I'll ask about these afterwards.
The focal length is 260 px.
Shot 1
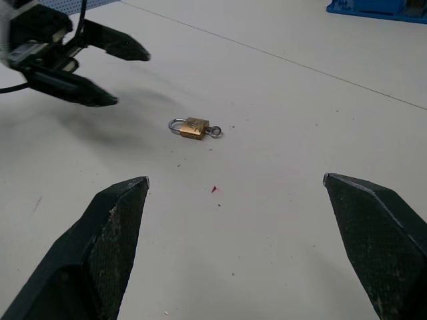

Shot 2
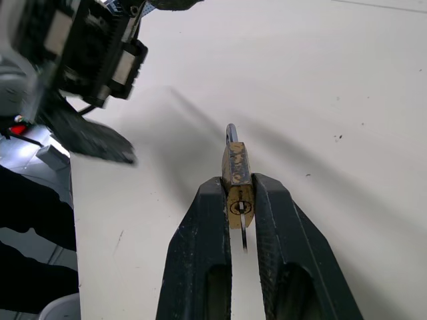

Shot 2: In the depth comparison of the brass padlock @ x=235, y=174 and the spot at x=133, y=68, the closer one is the brass padlock @ x=235, y=174.
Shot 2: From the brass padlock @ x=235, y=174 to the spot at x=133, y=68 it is 10.1 cm.
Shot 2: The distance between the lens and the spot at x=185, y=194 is 22.6 cm.
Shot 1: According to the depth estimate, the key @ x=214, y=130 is 26.7 cm from the camera.
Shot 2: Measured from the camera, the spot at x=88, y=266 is 22.0 cm away.
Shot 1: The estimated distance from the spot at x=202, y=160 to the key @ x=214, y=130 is 4.1 cm.
